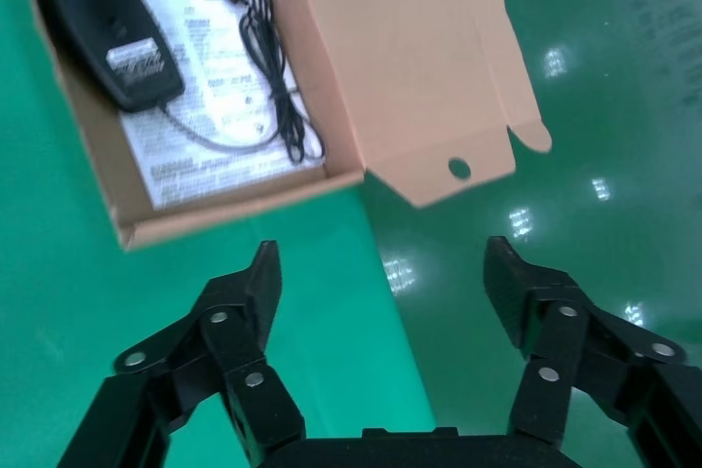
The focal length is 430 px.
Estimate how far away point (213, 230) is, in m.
0.31
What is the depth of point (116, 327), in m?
0.27
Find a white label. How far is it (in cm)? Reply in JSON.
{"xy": [223, 106], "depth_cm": 33.1}
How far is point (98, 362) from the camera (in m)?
0.26
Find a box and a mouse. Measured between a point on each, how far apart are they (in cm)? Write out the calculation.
Box: at (409, 126), depth ≈ 37.1 cm
Mouse: at (105, 31), depth ≈ 27.3 cm
Gap in the image plane ≈ 21.3 cm
Depth gap = 37.1 − 27.3 = 9.8 cm
Straight-line distance = √(gap in the image plane² + depth gap²) = √(21.3² + 9.8²) = 23.4 cm
